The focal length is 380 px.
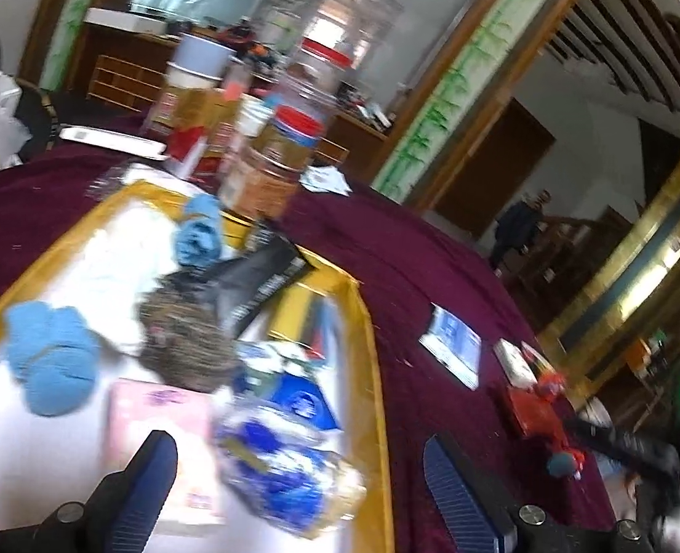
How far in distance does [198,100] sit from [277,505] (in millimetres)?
418

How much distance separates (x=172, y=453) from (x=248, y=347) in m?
0.142

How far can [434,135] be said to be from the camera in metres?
1.484

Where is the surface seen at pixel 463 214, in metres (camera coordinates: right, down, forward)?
(1.727, -0.899, 5.090)

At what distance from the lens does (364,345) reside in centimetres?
29.8

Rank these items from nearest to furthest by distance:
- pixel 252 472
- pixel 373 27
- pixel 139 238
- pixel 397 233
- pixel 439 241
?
1. pixel 252 472
2. pixel 139 238
3. pixel 397 233
4. pixel 439 241
5. pixel 373 27

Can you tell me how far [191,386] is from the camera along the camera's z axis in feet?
0.634

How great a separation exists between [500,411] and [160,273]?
16.10 inches

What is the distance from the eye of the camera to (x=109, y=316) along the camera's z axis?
165mm

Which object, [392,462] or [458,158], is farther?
[458,158]

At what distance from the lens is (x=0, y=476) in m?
0.104

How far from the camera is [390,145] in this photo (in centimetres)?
135.6

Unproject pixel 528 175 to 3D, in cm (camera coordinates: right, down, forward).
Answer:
(264.5, -148.5, 471.2)

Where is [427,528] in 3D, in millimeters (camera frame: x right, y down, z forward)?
(69, 180, 227)

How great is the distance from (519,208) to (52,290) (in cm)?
358.2

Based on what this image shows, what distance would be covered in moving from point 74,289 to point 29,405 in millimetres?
99

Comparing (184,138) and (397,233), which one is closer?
(184,138)

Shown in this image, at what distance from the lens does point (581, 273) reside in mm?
3283

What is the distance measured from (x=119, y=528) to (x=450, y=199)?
5.297 m

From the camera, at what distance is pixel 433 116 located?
1.436m

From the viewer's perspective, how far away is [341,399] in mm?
280

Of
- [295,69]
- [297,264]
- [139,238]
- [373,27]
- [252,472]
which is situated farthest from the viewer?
[373,27]

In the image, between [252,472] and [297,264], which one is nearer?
[252,472]
